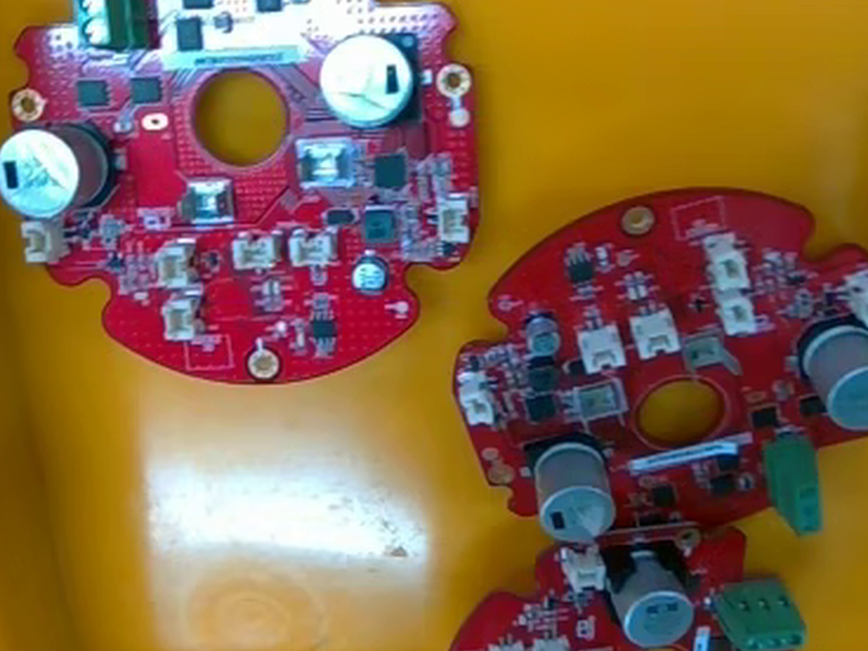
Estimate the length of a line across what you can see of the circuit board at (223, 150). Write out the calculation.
Physical size ≈ 8.6 cm
Opposite edges: (3, 150), (472, 150)
Size in pixels = 472 - 3 = 469 px
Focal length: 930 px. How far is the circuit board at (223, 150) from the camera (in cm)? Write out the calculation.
Distance = focal length · physical size / size in pixels = 930 · 8.6 / 469 = 17.1 cm
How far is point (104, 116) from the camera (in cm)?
18.1
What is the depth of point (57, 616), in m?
0.229
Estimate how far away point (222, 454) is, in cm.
21.5
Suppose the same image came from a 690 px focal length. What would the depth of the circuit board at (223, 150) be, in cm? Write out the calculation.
Distance = focal length · physical size / size in pixels = 690 · 8.6 / 469 = 12.7 cm
